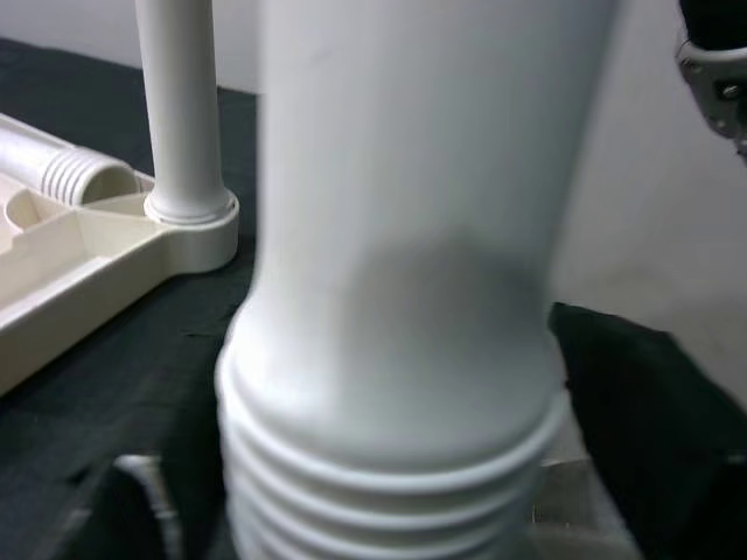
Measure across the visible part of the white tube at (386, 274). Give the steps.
Actual size ≈ 3.8 cm
Edges: (259, 259), (544, 293)
Size in pixels = √((544 − 259)² + (293 − 259)²) = 287 px
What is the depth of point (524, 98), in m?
0.053
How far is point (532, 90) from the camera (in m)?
0.053
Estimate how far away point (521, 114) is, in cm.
5.4
